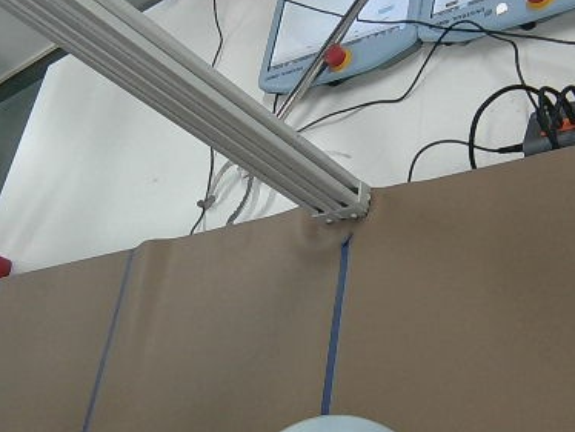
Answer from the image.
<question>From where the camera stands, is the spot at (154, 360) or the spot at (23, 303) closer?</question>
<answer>The spot at (154, 360)</answer>
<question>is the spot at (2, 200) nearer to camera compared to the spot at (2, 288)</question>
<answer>Nope</answer>
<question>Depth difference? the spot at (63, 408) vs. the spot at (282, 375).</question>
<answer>Around 9.6 in</answer>
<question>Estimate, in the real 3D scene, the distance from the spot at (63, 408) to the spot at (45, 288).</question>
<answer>Around 9.7 in</answer>
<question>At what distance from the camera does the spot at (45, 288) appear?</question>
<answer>Around 45.9 in</answer>
